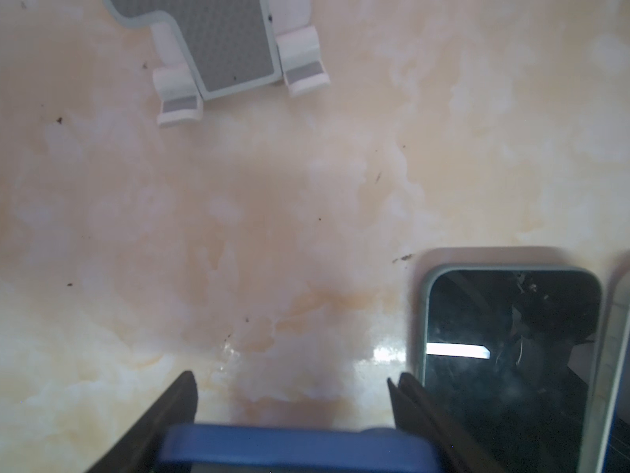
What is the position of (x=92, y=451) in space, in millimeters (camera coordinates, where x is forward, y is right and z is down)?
(129, -117, 106)

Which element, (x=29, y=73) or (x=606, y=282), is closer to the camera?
(x=29, y=73)

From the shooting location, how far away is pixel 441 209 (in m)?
0.12

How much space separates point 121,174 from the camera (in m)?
0.12

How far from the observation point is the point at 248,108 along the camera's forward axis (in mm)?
116

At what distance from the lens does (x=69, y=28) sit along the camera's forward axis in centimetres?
11.0

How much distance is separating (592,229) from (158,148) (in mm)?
198

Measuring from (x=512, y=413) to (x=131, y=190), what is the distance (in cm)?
20.0

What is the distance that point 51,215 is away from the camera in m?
0.12

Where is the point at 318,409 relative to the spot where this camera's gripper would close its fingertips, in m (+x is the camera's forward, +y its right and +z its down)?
(0.037, 0.010, 0.029)

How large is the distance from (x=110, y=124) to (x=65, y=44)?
3.8cm

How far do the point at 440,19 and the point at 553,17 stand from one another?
0.151 ft

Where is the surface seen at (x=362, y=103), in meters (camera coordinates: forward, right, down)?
(0.119, 0.020, -0.055)

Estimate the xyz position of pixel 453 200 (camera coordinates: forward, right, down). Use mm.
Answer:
(124, 61, -15)

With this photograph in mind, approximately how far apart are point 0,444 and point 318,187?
21.0 cm

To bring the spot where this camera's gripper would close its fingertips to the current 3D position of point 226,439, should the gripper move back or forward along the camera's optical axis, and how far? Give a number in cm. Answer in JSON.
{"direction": "back", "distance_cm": 2.8}

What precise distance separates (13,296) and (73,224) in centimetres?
4.8

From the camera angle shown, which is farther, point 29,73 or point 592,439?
point 592,439

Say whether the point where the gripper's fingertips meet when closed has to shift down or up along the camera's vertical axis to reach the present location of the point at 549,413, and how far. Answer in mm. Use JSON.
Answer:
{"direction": "down", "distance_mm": 23}

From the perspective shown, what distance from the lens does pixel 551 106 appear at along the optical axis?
0.12 m

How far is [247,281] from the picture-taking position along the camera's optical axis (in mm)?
124

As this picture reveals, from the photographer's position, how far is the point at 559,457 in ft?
0.43

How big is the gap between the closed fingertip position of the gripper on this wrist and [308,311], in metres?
0.04

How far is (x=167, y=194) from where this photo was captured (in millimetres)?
119
